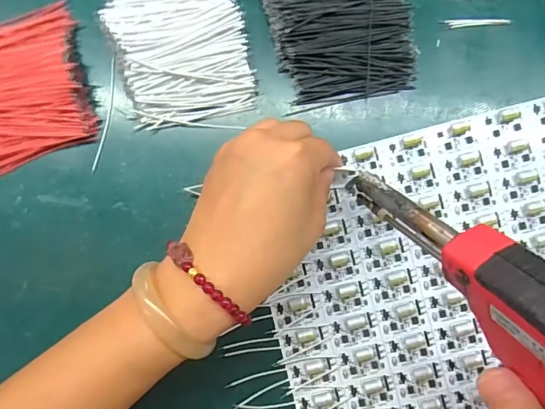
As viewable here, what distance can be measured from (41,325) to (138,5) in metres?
0.234

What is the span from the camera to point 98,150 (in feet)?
1.074

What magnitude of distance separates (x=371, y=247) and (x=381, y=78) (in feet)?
0.394

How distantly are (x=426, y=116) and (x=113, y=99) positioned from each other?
22.6cm

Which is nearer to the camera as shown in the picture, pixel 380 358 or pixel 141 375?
pixel 141 375

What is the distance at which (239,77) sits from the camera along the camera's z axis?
32.3 centimetres

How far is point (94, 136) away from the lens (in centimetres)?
32.9

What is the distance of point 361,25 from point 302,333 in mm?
214

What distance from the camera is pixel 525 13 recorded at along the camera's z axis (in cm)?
32.8

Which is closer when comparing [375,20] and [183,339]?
[183,339]

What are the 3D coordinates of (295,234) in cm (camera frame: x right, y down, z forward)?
(1.3, 1.7, 23.8)

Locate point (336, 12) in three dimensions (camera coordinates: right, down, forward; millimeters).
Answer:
(44, -128, 314)

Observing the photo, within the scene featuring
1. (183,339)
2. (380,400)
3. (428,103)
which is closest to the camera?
(183,339)

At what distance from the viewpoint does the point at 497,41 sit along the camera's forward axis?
12.86 inches

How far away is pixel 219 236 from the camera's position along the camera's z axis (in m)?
0.230

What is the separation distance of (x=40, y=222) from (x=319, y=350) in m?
0.219

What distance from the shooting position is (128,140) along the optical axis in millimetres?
329

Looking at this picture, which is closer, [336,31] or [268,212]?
[268,212]

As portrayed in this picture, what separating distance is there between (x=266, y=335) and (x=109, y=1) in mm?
260

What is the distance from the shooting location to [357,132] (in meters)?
0.325

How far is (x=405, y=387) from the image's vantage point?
0.295 meters

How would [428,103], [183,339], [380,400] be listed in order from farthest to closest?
[428,103]
[380,400]
[183,339]

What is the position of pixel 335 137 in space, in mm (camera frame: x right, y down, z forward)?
(46, -46, 324)
